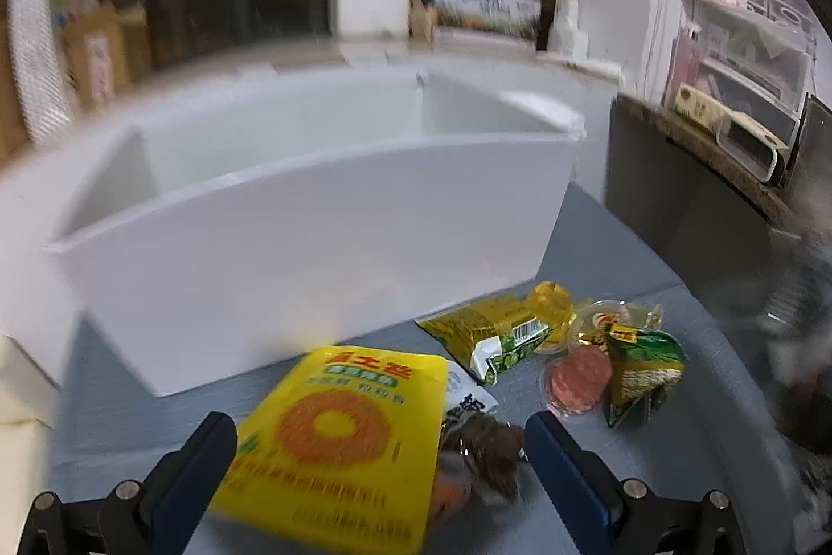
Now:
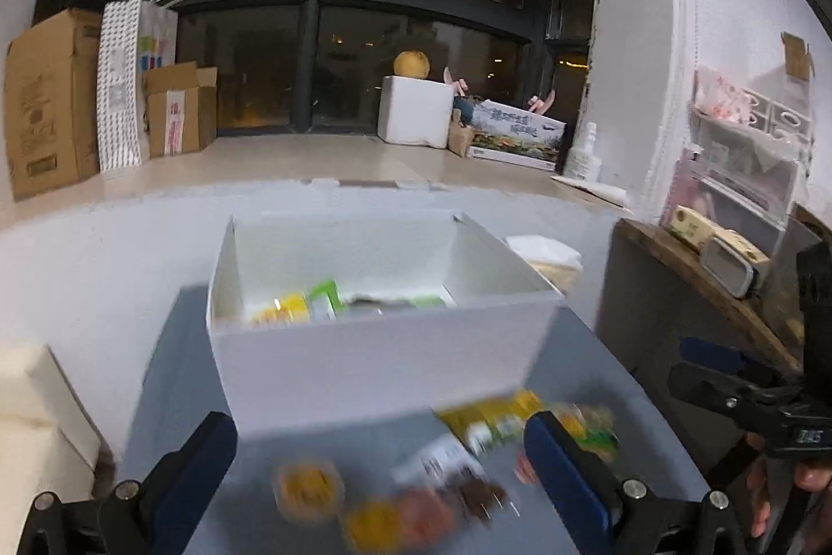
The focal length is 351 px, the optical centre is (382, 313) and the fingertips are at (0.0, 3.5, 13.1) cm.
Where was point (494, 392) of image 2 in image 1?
[502, 289]
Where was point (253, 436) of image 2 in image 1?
[175, 387]
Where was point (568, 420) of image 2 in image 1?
[609, 321]
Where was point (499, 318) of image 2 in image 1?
[492, 161]
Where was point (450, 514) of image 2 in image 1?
[454, 486]
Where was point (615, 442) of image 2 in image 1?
[678, 349]
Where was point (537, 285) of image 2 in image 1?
[536, 127]
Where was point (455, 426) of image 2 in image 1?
[451, 341]
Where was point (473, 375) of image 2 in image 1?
[467, 261]
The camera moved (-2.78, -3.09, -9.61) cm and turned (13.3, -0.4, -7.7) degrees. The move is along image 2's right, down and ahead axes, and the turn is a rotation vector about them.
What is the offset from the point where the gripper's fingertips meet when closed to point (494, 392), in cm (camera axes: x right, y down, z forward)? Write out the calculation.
Match in image 1: (502, 289)
Lens distortion: small
With the camera's turn undone = (502, 289) rotated by (-13.3, 0.4, 7.7) degrees = (503, 388)
Shift in x = 503 - 494 = 9 px, too small to triangulate
Estimated depth ~ 33.9 cm
Right of the camera ~ 11.4 cm
Down from the camera ~ 8.2 cm
From the fingertips = (right, down, depth) - fingertips = (11.4, 8.2, 33.9) - (0.0, 3.5, 13.1) = (11.4, 4.7, 20.8) cm
Is that point where the fingertips would close? no
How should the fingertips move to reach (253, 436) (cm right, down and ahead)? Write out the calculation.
Match in image 1: (175, 387)
Lens distortion: too large to triangulate
Estimated depth ~ 26.9 cm
Right of the camera ~ -10.9 cm
Down from the camera ~ 10.4 cm
From the fingertips = (right, down, depth) - fingertips = (-10.9, 10.4, 26.9) - (0.0, 3.5, 13.1) = (-10.9, 6.9, 13.8) cm
Is that point where the fingertips would close? no
